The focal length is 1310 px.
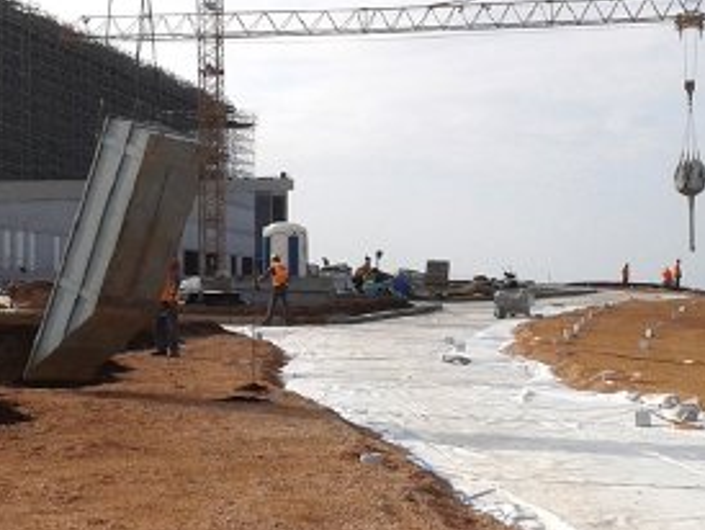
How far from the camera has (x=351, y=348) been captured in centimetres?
2328

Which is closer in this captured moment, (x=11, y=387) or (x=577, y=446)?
(x=577, y=446)

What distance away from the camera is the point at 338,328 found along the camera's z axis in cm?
2954

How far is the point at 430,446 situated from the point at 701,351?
551 inches

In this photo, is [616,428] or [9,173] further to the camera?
[9,173]

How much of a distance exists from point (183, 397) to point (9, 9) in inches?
2443

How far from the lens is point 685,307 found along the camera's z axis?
46.5m

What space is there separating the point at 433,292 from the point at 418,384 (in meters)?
36.1

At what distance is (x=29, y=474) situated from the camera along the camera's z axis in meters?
9.46

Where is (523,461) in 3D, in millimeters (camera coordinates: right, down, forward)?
(1417, 1638, 10984)

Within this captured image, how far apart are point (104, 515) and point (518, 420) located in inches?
256

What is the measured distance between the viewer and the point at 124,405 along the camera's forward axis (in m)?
13.4

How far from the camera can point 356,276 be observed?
152 ft

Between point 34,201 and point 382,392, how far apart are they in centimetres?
4251

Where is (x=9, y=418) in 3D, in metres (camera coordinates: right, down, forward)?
(-3.23, 1.44, 12.17)

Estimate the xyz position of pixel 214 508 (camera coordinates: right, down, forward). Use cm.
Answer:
(-87, 153, 820)

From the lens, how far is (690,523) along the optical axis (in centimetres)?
850

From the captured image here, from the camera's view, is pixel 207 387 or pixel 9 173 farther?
pixel 9 173

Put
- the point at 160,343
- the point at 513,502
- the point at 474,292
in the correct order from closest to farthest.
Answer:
the point at 513,502
the point at 160,343
the point at 474,292

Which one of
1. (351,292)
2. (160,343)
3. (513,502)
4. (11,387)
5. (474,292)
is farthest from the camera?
(474,292)

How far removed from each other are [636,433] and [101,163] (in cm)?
695

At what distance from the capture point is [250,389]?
15.2 meters

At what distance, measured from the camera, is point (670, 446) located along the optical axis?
11.6m
